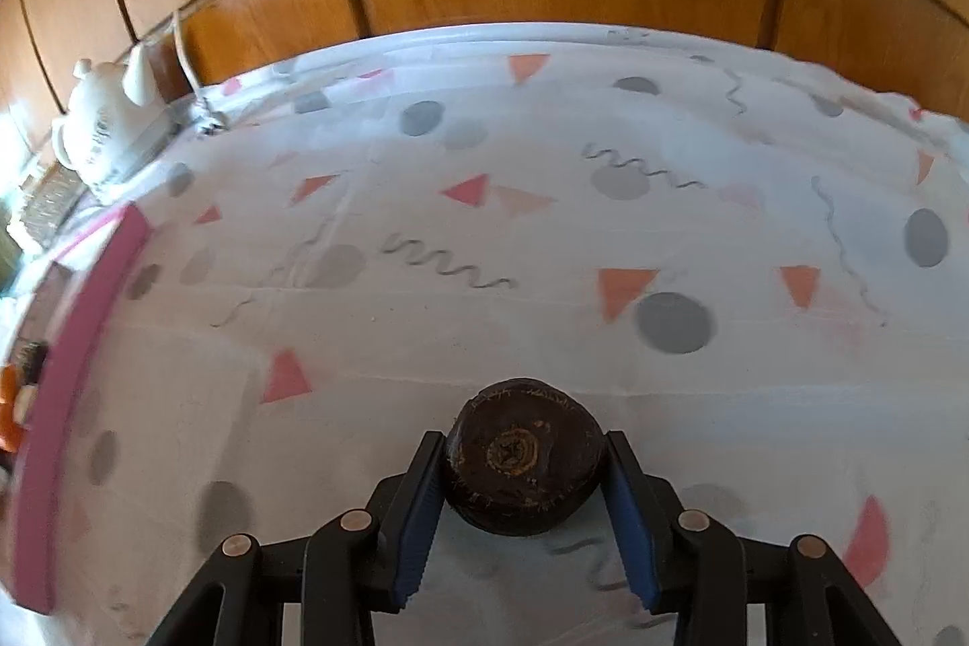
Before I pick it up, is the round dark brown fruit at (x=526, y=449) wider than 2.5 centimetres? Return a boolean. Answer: true
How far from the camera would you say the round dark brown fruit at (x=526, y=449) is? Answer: The camera is 10.1 centimetres from the round dark brown fruit at (x=526, y=449).
